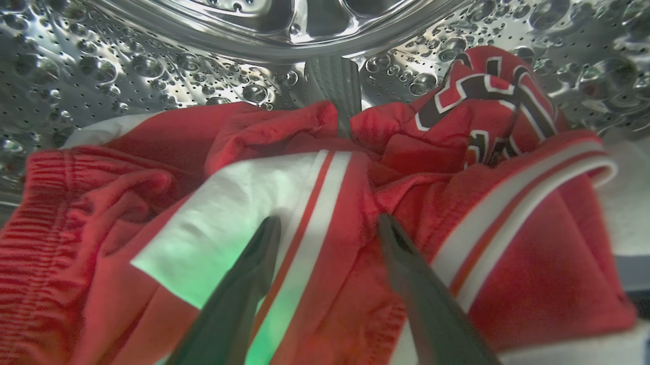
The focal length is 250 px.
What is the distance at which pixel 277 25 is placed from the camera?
0.238 meters

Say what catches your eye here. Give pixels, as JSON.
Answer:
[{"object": "drum", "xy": [153, 66]}, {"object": "clothes", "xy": [355, 167]}]
